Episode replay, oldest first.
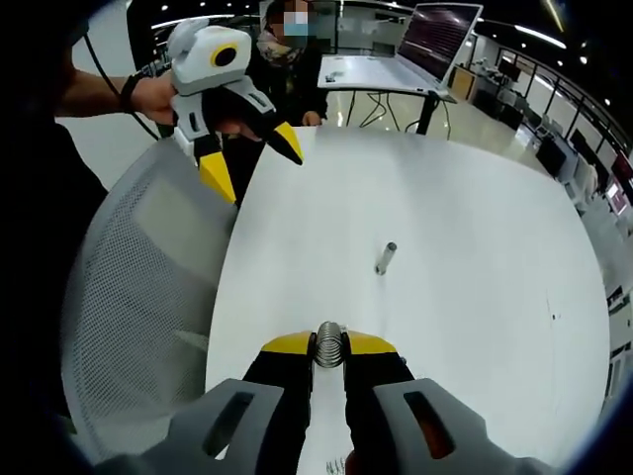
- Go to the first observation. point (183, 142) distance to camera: 14.0 cm
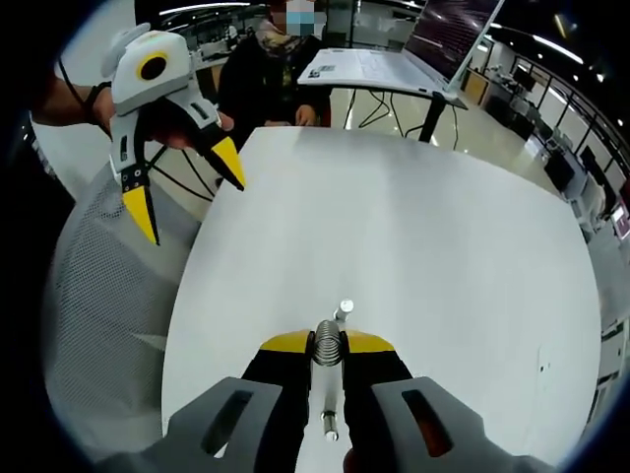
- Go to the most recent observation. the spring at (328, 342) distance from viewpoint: 10.5 cm
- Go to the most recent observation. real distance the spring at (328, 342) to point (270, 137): 40.4 cm
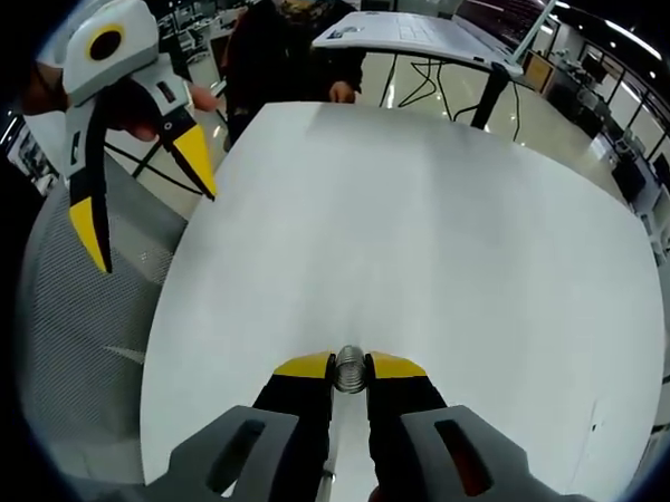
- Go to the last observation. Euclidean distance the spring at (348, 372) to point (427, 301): 12.5 cm
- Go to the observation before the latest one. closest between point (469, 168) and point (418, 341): Point (418, 341)
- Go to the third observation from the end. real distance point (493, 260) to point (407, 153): 27.9 cm
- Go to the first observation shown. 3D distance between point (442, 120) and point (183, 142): 309.5 cm
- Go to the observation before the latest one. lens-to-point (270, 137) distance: 38.5 cm
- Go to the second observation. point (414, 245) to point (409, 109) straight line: 261.9 cm
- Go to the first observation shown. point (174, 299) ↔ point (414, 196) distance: 41.2 cm
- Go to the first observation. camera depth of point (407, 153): 40.2 cm
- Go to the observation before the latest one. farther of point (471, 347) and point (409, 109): Point (409, 109)
